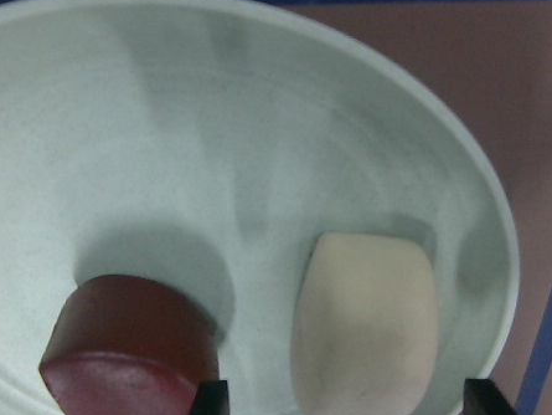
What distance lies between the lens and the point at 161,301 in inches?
6.85

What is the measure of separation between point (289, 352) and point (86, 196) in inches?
3.19

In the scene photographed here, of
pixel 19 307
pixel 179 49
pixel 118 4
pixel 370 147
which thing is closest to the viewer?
pixel 118 4

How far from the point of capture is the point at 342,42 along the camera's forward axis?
121 mm

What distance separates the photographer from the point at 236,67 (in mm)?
144

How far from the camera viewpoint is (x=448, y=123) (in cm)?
13.2

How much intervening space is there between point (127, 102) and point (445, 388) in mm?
140

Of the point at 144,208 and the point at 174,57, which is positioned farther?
the point at 144,208

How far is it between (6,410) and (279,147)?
0.14 meters

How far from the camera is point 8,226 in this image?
17.1cm

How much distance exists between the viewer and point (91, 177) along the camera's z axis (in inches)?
6.42

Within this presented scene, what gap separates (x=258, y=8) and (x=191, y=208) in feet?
0.23

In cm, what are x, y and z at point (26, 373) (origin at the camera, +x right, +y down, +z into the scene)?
(-8.7, 5.8, 20.5)

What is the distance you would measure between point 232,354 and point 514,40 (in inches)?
5.40

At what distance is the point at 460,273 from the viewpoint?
0.577 ft

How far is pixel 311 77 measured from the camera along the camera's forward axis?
14.2cm

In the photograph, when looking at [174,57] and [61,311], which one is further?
[61,311]

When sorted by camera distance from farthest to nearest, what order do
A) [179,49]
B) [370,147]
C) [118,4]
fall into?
[370,147] → [179,49] → [118,4]

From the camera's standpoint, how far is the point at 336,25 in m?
0.14

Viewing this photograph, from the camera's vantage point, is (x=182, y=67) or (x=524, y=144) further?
(x=524, y=144)

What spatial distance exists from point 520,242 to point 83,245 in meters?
0.14

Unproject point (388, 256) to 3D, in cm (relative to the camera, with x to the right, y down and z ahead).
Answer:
(3.3, 1.4, 16.7)

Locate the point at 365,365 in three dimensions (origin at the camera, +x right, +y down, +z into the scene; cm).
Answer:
(2.5, 4.4, 16.0)
